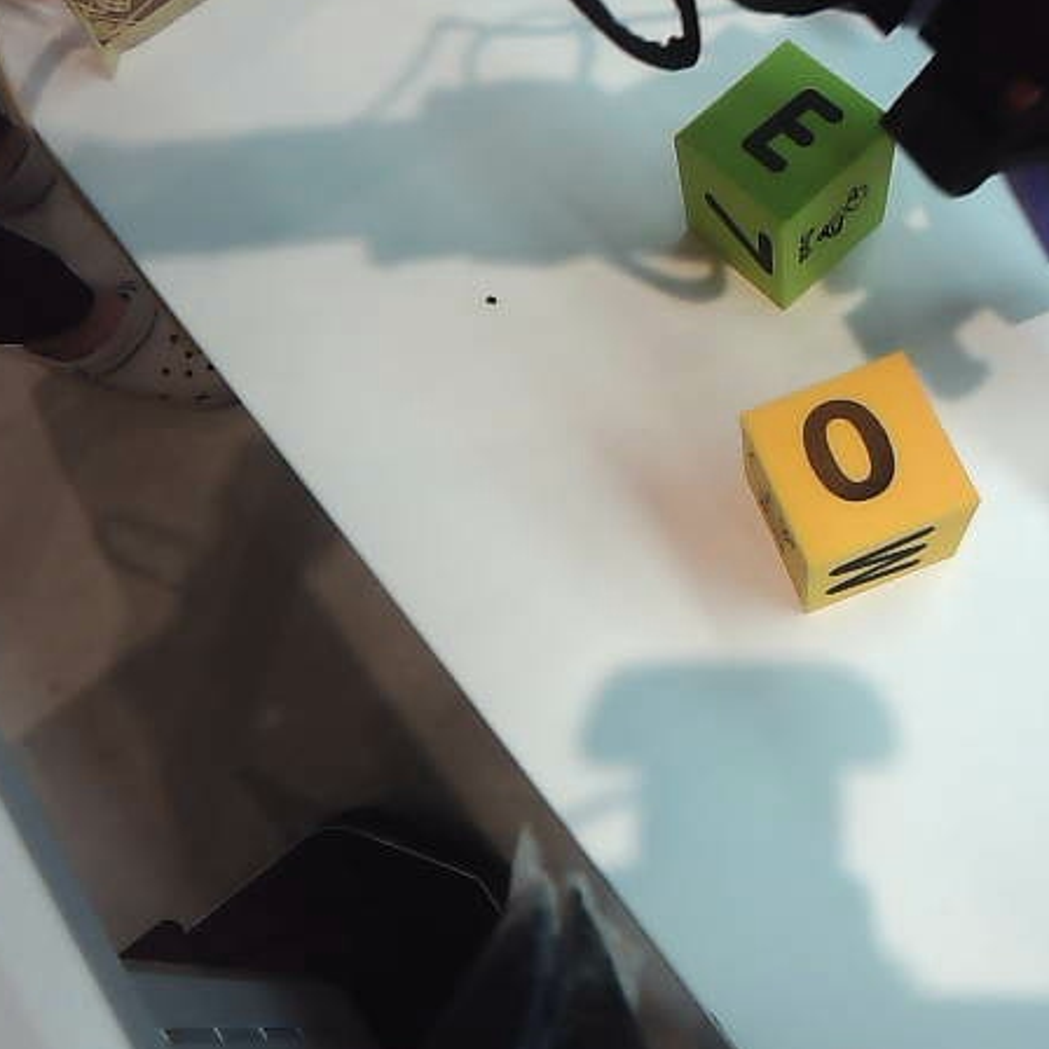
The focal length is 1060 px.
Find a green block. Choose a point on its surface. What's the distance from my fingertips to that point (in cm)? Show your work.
Where the fingertips would meet: pixel (555, 914), depth: about 9.6 cm
Green block: pixel (785, 162), depth: about 32.5 cm
Forward = object depth - fingertip depth = 32.5 - 9.6 = 22.9 cm
Right of the fingertips: about 4.9 cm
Down from the fingertips: about -14.0 cm
Straight-line distance = sqrt(forward^2 + right^2 + down^2) = sqrt(22.9^2 + 4.9^2 + (-14.0)^2) = 27.3 cm
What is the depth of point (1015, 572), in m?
0.326
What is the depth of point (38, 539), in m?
1.262
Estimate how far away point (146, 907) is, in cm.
110.8
